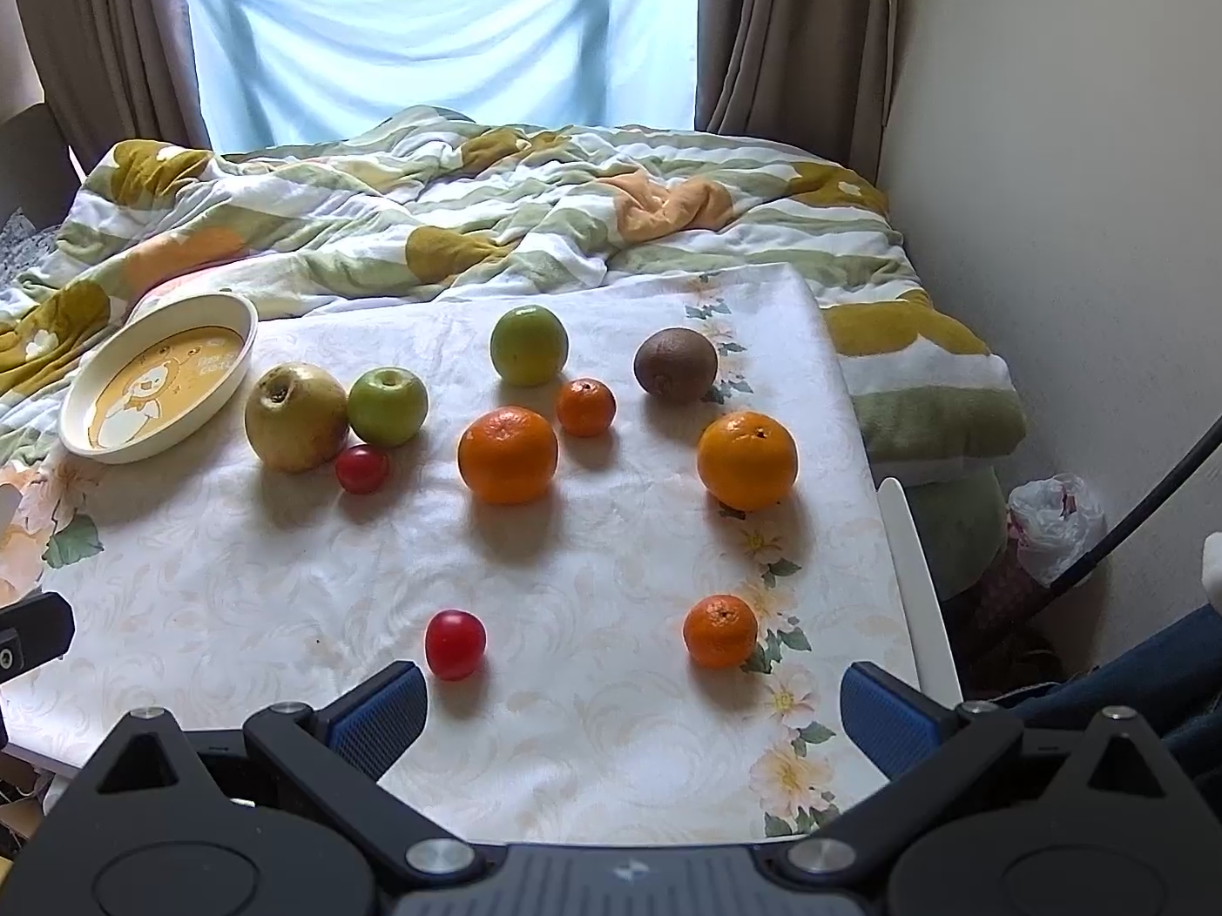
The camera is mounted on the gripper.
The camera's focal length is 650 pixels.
| larger camera distance the dimpled orange citrus fruit at [506, 456] or the brown kiwi | brown kiwi |
| estimated width of the brown kiwi (centimetres) | 5.2 |
| the dimpled orange citrus fruit at [506, 456] width (real) (centimetres) | 5.5 |
